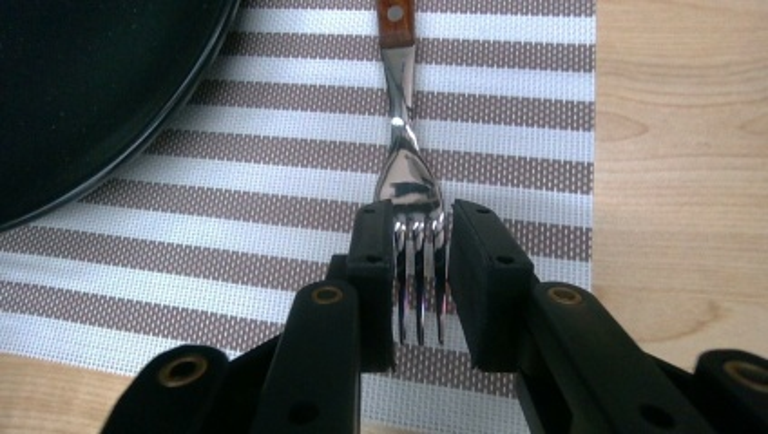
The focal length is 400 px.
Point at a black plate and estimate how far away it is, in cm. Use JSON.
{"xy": [105, 58], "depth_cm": 15.7}
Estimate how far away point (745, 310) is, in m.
0.12
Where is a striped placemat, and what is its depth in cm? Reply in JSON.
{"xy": [169, 263], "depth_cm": 14.7}
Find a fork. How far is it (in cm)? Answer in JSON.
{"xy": [406, 185], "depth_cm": 12.1}
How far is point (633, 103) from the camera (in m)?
0.14
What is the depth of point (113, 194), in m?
0.16
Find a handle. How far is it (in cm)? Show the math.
Position in the image: (395, 24)
Edges: (379, 24), (413, 24)
Size in the image = 413 - 379 = 34 px
Actual size: about 1.3 cm
Depth = focal length * actual size / size in the image = 400 * 1.3 / 34 = 15.3 cm
